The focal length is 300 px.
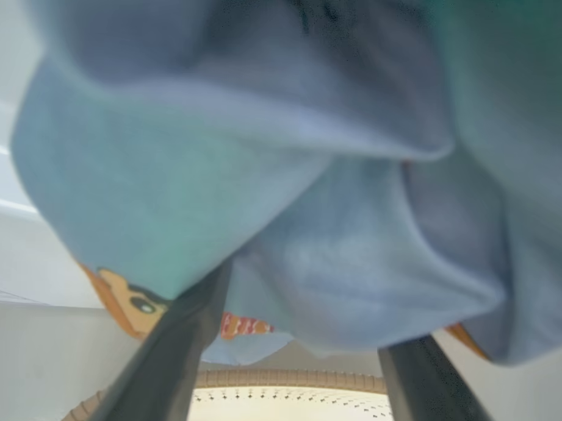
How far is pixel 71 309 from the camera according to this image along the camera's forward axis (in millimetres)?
339

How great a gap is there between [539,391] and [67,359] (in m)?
0.535

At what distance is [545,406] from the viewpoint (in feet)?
1.048

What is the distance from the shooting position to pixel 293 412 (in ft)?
0.987

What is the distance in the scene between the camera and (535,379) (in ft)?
1.085

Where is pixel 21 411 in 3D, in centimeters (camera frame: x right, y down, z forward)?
(-26.1, 20.2, 29.7)

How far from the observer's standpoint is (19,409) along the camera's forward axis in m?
0.297

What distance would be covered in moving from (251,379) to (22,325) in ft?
0.992

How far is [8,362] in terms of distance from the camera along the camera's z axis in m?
0.315

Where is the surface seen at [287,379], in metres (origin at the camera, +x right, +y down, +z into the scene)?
(0.004, 0.109, 0.192)

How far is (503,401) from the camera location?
32.0 centimetres

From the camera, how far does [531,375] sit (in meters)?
0.333

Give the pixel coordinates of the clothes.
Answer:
(275, 171)
